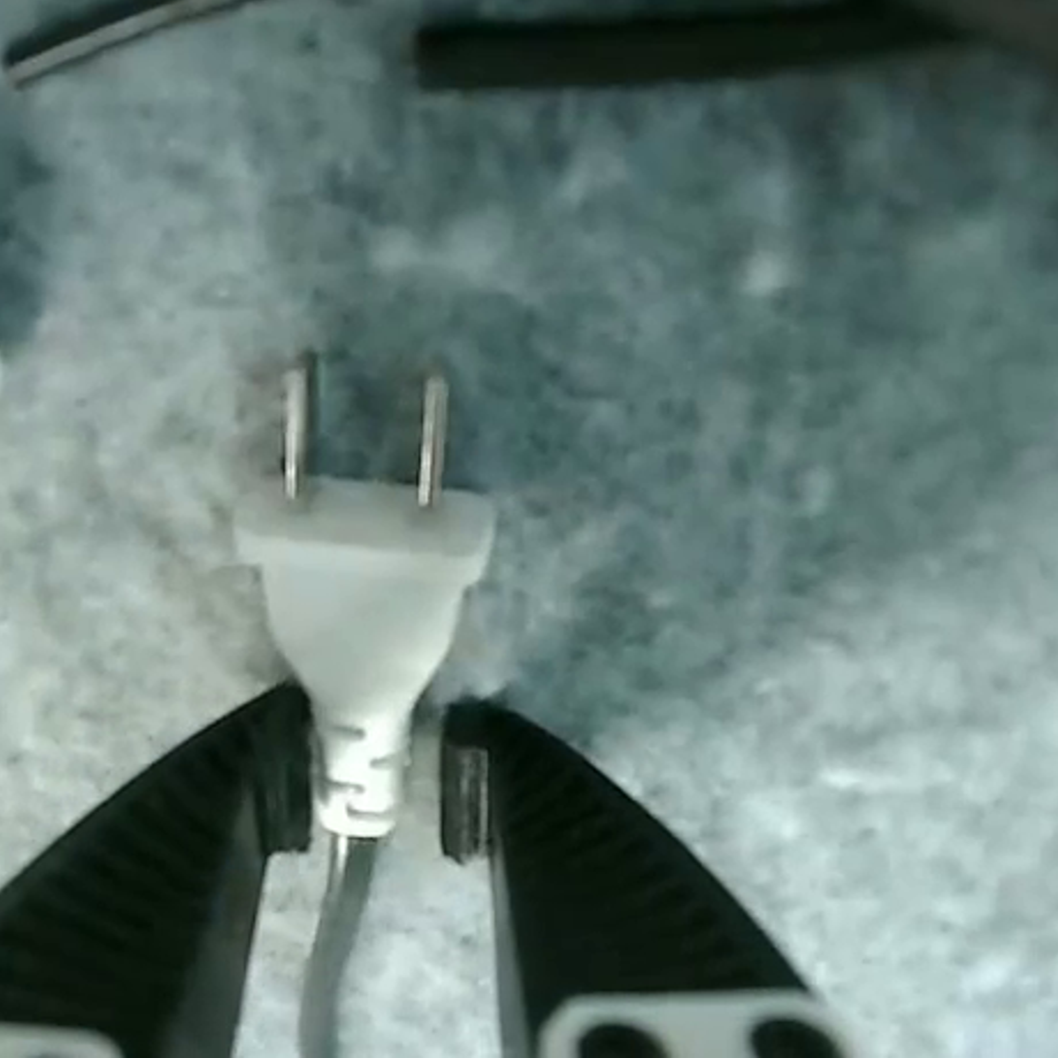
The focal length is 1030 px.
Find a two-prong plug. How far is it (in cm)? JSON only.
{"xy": [369, 564], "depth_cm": 10.1}
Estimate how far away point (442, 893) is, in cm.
12.6
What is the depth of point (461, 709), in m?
0.111
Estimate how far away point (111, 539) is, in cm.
10.7
